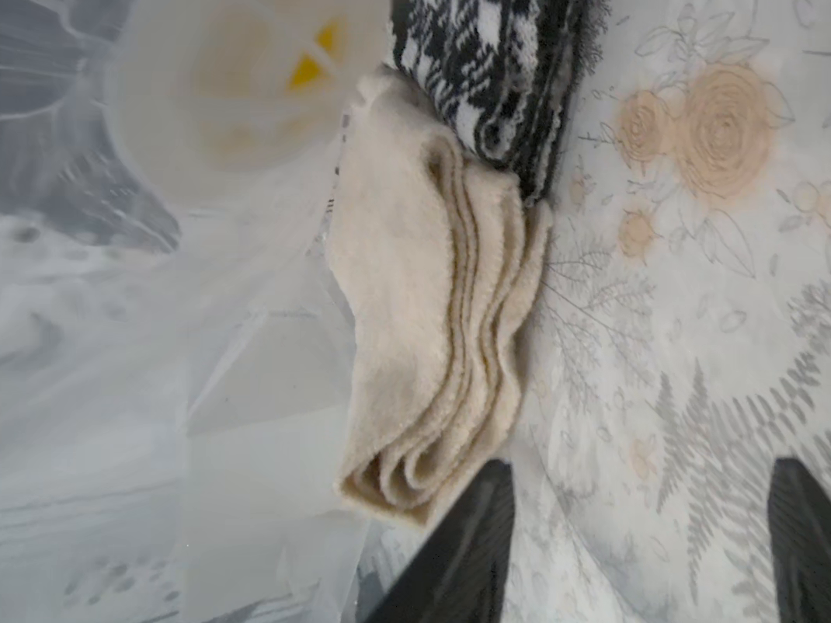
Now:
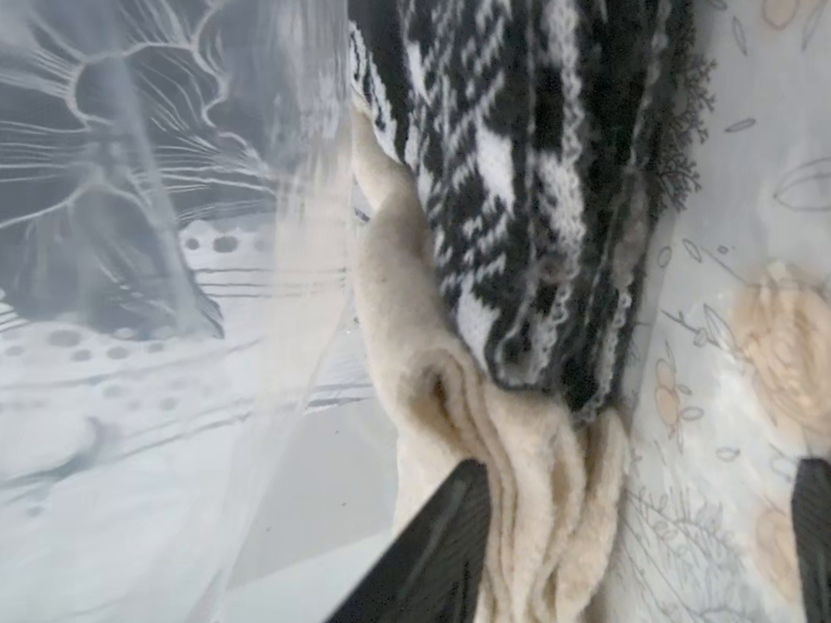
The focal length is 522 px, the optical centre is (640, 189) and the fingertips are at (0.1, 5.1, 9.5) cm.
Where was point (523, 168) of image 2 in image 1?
[506, 22]
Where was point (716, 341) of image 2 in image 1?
[606, 140]
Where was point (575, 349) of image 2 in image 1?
[524, 149]
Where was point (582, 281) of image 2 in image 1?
[533, 97]
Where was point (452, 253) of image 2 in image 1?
[452, 87]
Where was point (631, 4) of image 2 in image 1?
out of view
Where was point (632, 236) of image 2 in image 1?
[563, 72]
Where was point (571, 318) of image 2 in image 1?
[525, 122]
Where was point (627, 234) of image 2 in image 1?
[560, 71]
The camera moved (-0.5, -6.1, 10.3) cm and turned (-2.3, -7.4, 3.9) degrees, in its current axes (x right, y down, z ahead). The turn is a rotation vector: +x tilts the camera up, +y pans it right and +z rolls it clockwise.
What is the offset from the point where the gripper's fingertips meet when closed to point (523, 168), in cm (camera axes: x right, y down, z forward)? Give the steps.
Same point in image 1: (506, 22)
Lens distortion: small, but non-square pixels can throw off triangulation
Estimated depth ≈ 11.0 cm
Right of the camera = (x − centre x) × depth / focal length = (523 − 640) × 11.0 / 522 = -2.5 cm
Down from the camera = (y − centre y) × depth / focal length = (168 − 189) × 11.0 / 522 = -0.4 cm
From the fingertips = (right, down, depth) − fingertips = (-2.5, -0.4, 11.0) − (0.1, 5.1, 9.5) = (-2.6, -5.5, 1.5) cm
Between the fingers? no
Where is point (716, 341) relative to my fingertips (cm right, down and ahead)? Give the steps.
Same point in image 1: (606, 140)
Lens distortion: small
Without the rotation = (606, 140) rotated by (2.3, 7.4, -3.9) degrees = (669, 119)
Shift in y = 119 − 341 = -222 px
Pixels from centre = 119 − 189 = -70 px
Depth = (focal length × move down − pixels from centre × move ahead) / shift = (522 × (-6.1) − (-70) × 10.3) / (-222) = (-3184.2 − (-721)) / (-222) = -2463.2 / (-222) = 11.1 cm
Right of the camera ≈ 1.6 cm
Down from the camera ≈ 3.0 cm
From the fingertips = (right, down, depth) − fingertips = (1.6, 3.0, 11.1) − (0.1, 5.1, 9.5) = (1.5, -2.1, 1.6) cm
Between the fingers? no
